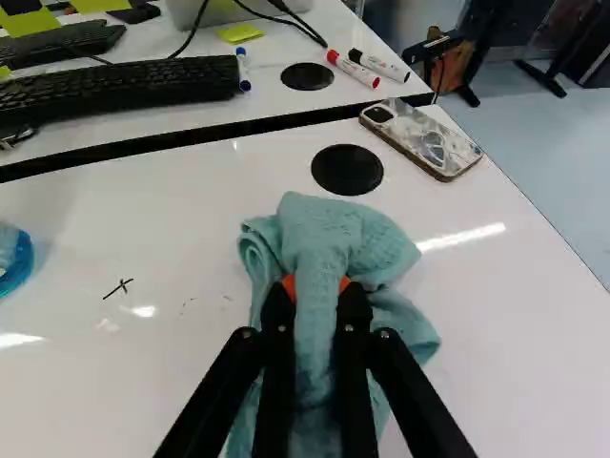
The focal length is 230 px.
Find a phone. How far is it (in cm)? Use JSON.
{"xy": [421, 140], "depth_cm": 30.0}
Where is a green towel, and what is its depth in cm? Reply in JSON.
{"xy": [353, 224], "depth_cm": 16.0}
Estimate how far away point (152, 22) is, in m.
0.51
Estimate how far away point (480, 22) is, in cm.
151.5
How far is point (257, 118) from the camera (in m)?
0.33
